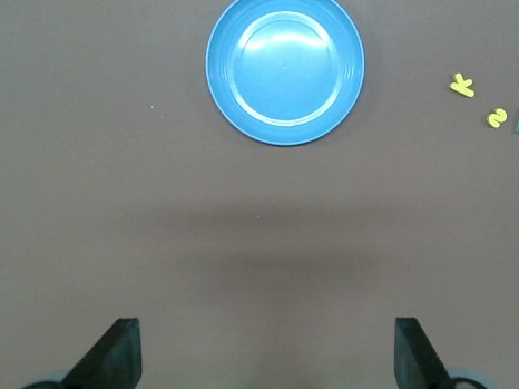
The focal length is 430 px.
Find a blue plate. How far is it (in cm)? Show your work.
Location: (284, 52)
Opposite edges: (206, 64), (363, 64)
Apparent size = 363 - 206 = 157 px
Actual size: about 19.7 cm
Depth = focal length * actual size / apparent size = 430 * 19.7 / 157 = 54.0 cm
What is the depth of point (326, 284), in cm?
61.1
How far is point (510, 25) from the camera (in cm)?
55.8
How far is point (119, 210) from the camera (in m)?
0.586
